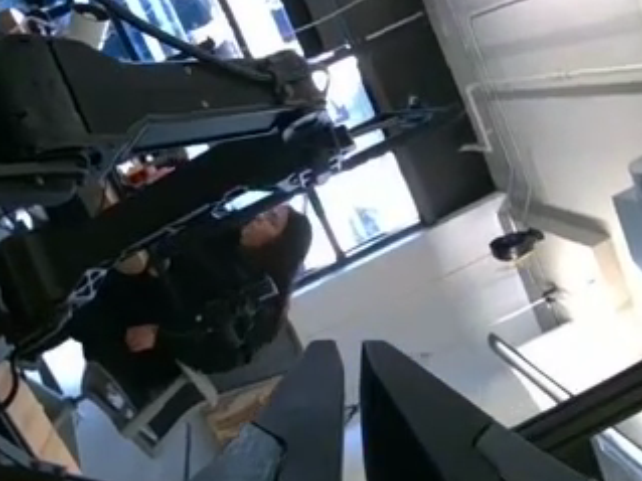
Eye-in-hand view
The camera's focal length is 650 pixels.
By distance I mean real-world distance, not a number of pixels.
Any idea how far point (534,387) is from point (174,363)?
3.64 m
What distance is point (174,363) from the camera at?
1.98 m
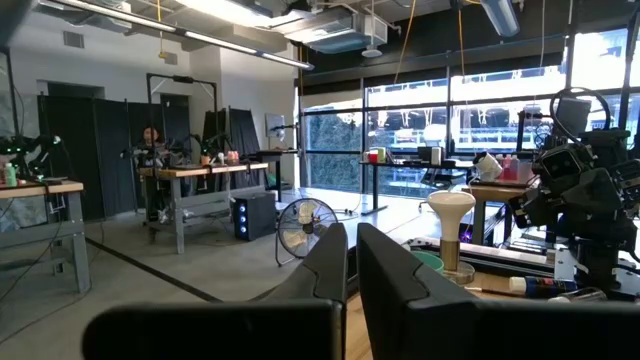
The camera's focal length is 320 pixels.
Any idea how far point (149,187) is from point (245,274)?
1.74 m
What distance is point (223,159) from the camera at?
3.33 m
